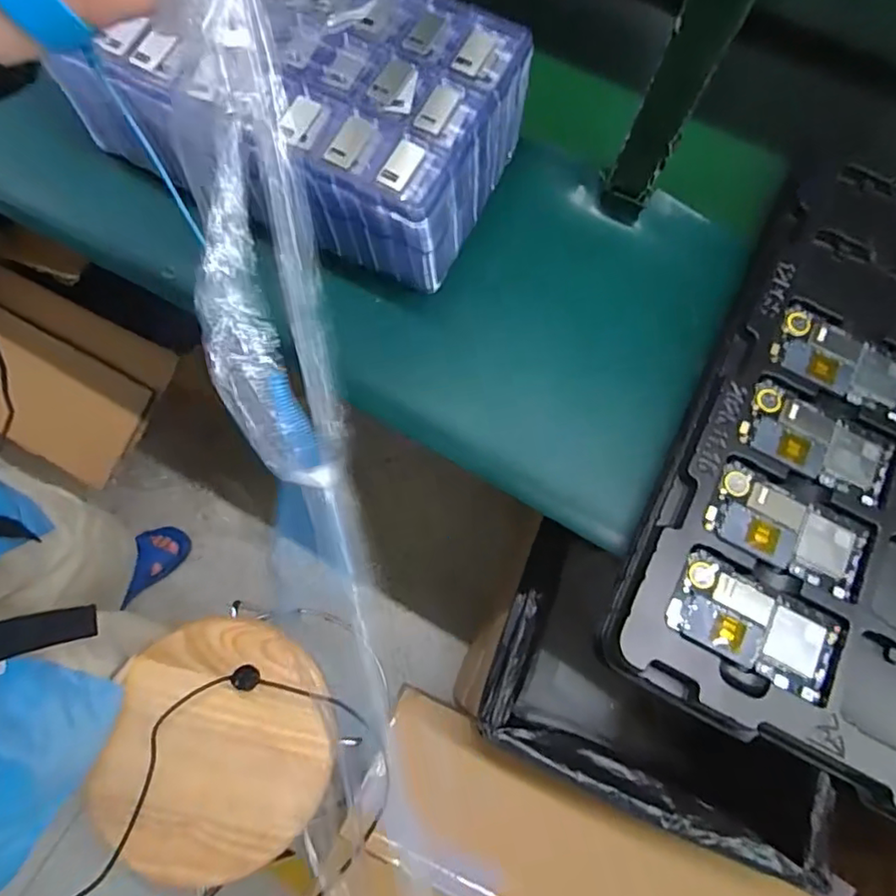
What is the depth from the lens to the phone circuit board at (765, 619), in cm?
45.5
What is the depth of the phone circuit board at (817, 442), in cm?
49.9
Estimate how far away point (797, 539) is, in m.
0.475
